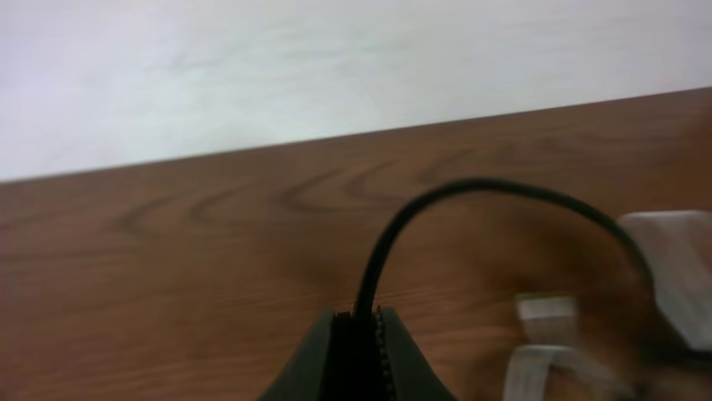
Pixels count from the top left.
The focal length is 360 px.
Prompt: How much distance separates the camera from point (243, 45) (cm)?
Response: 40.8 cm

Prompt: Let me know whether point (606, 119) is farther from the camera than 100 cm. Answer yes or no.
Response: no

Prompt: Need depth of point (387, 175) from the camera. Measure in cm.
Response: 51.5 cm

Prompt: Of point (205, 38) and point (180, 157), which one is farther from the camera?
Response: point (180, 157)

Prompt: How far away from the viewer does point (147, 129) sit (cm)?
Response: 46.3 cm

